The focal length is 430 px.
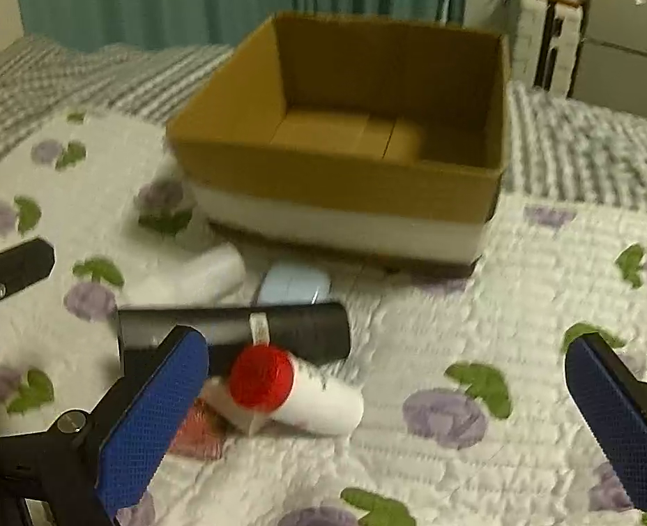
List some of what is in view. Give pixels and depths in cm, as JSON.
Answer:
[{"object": "black cylinder", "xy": [236, 329], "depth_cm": 24.0}, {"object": "red cap", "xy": [261, 377], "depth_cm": 20.6}, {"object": "fridge", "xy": [627, 47], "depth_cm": 121.5}]

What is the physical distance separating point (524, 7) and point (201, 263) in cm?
158.7

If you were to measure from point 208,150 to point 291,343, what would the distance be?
13.0 centimetres

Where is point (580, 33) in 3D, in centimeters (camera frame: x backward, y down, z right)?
(-128.2, -88.8, 99.0)

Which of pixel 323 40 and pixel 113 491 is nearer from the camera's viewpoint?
pixel 113 491

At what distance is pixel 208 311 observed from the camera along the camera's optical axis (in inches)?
9.47

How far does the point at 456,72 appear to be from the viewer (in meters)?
0.346

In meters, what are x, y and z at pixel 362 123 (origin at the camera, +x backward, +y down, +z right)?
(-0.409, -0.137, 0.037)

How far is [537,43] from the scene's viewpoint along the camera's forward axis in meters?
1.349

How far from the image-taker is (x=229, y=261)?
307 millimetres

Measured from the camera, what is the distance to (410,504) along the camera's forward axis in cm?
19.7

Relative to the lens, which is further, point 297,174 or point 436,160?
point 436,160

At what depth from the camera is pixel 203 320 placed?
233 mm

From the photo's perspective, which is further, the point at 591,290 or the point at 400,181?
the point at 591,290

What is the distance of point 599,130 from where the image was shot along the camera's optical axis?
0.417 m

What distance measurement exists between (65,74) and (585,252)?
0.739 metres

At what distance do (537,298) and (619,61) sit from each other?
5.334 feet

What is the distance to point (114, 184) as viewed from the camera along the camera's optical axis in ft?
1.269
